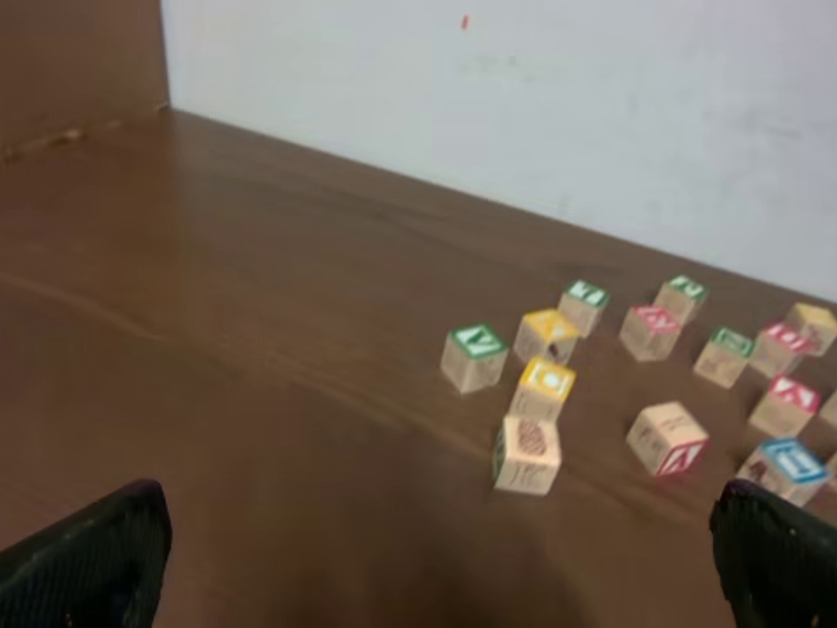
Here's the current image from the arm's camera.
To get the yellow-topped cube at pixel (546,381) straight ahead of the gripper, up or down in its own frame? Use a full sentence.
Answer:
For pointing at the yellow-topped cube at pixel (546,381), the required vertical shift in the tool frame is down.
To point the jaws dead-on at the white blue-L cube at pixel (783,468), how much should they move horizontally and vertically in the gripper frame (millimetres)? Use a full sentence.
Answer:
The sideways and vertical offset from the gripper's axis to the white blue-L cube at pixel (783,468) is 201 mm to the right and 150 mm down.
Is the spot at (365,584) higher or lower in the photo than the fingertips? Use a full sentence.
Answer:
In the photo, the spot at (365,584) appears lower than the fingertips.
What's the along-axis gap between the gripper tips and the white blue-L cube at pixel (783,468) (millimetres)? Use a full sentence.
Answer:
The along-axis distance from the fingertips to the white blue-L cube at pixel (783,468) works out to 182 mm.
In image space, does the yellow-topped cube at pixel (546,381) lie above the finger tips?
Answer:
Yes.
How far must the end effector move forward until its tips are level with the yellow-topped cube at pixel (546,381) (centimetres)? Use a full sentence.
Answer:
The yellow-topped cube at pixel (546,381) lies ahead of the gripper tips, along the gripper axis, by 22.8 cm.
